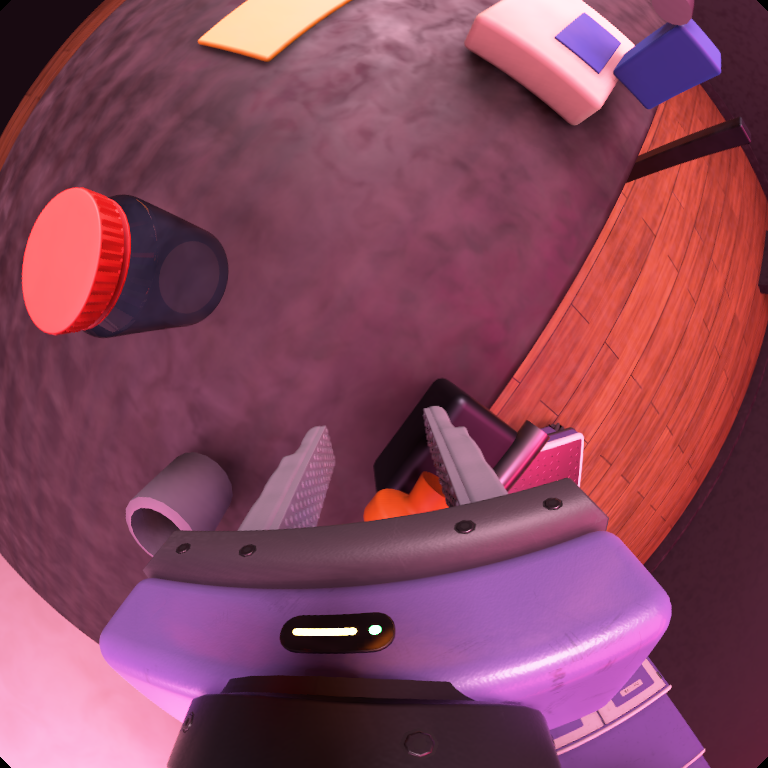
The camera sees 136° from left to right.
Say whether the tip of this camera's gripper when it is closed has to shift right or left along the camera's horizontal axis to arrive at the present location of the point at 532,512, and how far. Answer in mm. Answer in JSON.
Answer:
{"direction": "right", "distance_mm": 36}

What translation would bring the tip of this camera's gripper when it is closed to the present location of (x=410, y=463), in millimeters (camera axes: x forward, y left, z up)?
(6, -19, -18)

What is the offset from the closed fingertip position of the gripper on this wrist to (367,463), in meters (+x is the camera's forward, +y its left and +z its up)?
(0.066, 0.010, -0.033)

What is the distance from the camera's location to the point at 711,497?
1.301 metres

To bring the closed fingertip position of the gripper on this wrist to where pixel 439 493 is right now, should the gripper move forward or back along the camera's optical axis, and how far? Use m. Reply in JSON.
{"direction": "back", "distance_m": 0.036}

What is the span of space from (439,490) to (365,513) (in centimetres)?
4.0

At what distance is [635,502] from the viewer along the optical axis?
4.346 ft

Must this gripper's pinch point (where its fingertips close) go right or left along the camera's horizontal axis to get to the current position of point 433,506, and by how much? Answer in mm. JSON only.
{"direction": "right", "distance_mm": 27}

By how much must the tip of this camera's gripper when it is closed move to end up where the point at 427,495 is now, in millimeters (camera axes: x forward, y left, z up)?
(-34, -24, -24)

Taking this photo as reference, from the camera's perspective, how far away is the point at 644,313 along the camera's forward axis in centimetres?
108.4

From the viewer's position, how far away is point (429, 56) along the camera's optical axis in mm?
175

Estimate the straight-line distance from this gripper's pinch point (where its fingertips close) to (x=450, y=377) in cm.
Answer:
8.5

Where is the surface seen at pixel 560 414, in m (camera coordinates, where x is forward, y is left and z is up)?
(1.145, -0.700, -0.121)

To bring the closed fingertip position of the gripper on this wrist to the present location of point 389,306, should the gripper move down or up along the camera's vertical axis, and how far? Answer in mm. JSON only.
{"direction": "up", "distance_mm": 85}

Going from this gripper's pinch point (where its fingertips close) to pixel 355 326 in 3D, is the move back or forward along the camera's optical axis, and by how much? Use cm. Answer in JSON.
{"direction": "forward", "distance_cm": 4.2}

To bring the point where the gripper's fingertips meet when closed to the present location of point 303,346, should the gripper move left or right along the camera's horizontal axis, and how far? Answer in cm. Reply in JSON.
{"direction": "left", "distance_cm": 5.4}

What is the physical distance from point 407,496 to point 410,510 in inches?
0.43

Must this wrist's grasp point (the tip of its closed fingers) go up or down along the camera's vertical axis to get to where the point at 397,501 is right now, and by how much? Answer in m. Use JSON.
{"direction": "down", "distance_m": 0.030}

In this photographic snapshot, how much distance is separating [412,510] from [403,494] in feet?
0.063

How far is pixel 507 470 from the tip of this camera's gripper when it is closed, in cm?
8.3
